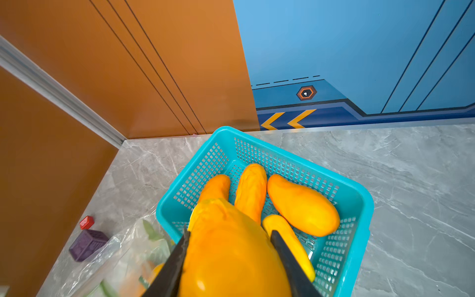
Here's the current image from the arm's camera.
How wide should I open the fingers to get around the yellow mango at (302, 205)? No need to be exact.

8 centimeters.

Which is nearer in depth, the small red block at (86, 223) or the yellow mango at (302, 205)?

The yellow mango.

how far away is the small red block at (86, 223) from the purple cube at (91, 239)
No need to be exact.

11 centimeters.

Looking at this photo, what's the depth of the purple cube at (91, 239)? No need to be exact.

44 centimeters.

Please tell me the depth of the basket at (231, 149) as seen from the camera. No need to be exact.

47 centimeters.

